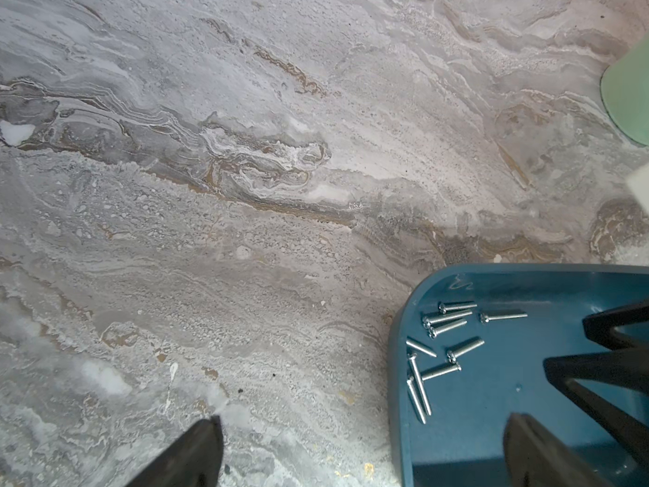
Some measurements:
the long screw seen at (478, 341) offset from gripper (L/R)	right 9.2cm
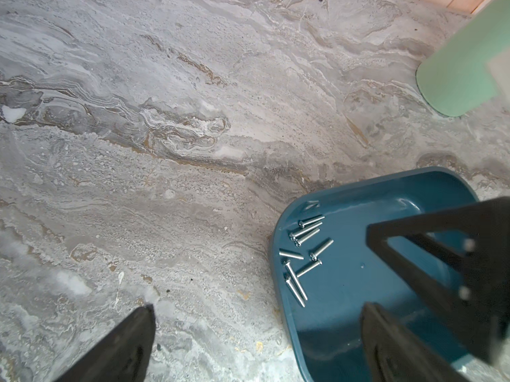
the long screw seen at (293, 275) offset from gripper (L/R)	right 3.9cm
